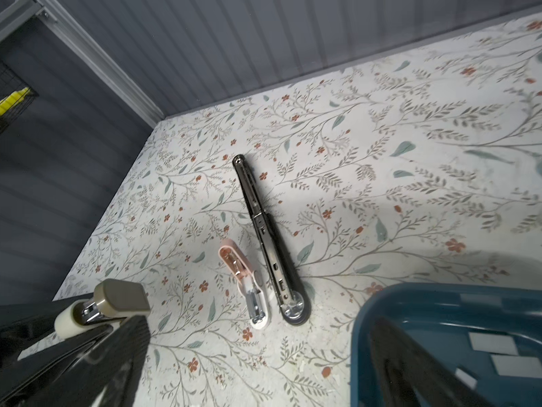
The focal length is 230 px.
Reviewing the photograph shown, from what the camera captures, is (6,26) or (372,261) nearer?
(372,261)

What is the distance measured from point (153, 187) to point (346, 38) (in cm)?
53.9

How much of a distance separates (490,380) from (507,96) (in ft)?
0.974

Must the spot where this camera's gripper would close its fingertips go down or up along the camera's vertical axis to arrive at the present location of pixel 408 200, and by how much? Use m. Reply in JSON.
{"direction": "up", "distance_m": 0.052}

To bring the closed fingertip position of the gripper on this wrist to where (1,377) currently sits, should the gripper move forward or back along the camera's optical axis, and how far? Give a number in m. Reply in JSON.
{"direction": "forward", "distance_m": 0.038}

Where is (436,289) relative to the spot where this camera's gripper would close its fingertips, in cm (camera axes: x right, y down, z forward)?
(13.1, 1.3, 8.6)

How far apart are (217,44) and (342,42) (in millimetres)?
287

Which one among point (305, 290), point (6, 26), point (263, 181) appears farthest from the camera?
point (6, 26)

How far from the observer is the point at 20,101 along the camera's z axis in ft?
1.335

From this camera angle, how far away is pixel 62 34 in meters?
0.566

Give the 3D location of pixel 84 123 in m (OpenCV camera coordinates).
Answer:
(-0.537, -0.216, 0.625)

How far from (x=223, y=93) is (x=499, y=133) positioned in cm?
59.8

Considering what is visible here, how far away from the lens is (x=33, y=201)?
1.753 feet

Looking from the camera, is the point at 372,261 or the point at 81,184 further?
the point at 81,184

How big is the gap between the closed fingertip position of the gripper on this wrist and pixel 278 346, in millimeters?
209

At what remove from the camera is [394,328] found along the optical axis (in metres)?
0.087

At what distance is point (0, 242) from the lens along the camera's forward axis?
48.9 cm

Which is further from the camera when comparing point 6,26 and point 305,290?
point 6,26

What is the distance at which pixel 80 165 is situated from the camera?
61.8 centimetres

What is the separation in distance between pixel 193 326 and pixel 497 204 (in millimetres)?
394

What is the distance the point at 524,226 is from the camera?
230mm

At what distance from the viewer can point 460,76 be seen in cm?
33.5

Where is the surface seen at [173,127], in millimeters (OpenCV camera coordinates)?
(-301, -219, 685)

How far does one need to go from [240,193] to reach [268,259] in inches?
6.10

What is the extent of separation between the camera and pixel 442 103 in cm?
32.6

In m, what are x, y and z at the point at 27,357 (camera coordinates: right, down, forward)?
(-0.161, 0.095, 0.144)

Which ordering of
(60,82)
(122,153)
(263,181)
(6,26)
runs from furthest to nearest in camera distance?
(122,153) > (60,82) > (6,26) > (263,181)
